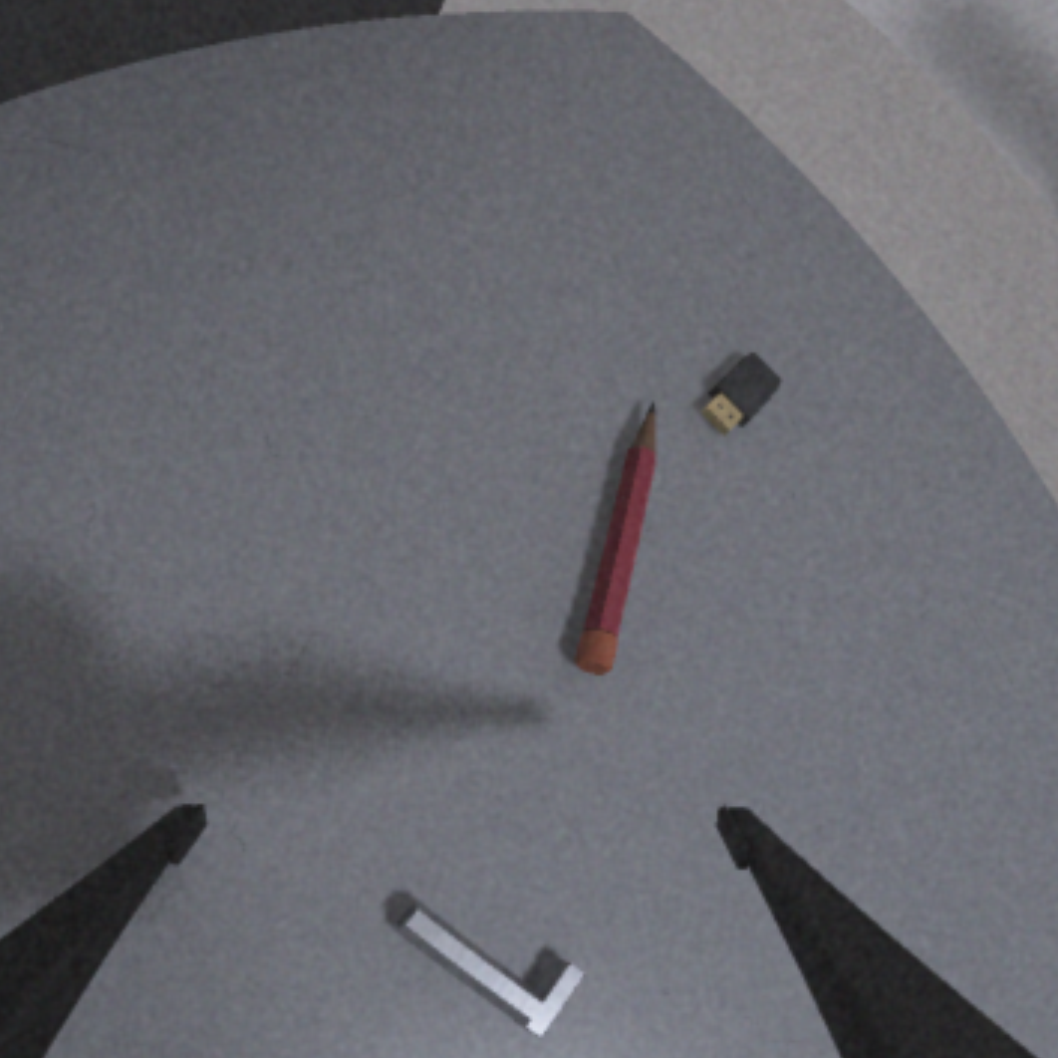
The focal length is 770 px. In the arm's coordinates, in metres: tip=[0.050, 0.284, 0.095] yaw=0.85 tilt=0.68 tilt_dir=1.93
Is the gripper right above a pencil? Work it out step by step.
Pencil: pixel (620, 554)
Spot straight below the gripper: (418, 832)
Error right in the image ≈ 0.055 m
Error up in the image ≈ 0.079 m
Image right, in the arm's axes = (cos(yaw), sin(yaw)) = (cos(0.85), sin(0.85)) = (0.660, 0.751)
Image up, in the arm's axes = (-sin(yaw), cos(yaw)) = (-0.751, 0.660)
Move = error right × image right + error up × image up = 0.055 × (0.660, 0.751) + 0.079 × (-0.751, 0.660) = (-0.023, 0.093) m
Target = tip + move = (0.050, 0.284) + (-0.023, 0.093) = (0.027, 0.377) m
Distance to move = √((-0.023)² + 0.093²) = 0.096 m
Lined up (within 0.02 m)? 0.096 ≥ 0.02, so no
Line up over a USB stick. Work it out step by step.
USB stick: pixel (742, 393)
Spot straight below the gripper: (418, 832)
Error right in the image ≈ 0.115 m
Error up in the image ≈ 0.156 m
Image right, in the arm's axes = (cos(yaw), sin(yaw)) = (cos(0.85), sin(0.85)) = (0.660, 0.751)
Image up, in the arm's axes = (-sin(yaw), cos(yaw)) = (-0.751, 0.660)
Move = error right × image right + error up × image up = 0.115 × (0.660, 0.751) + 0.156 × (-0.751, 0.660) = (-0.041, 0.189) m
Target = tip + move = (0.050, 0.284) + (-0.041, 0.189) = (0.009, 0.473) m
Distance to move = √((-0.041)² + 0.189²) = 0.193 m
Lined up before the move (within 0.02 m)? 0.193 ≥ 0.02, so no
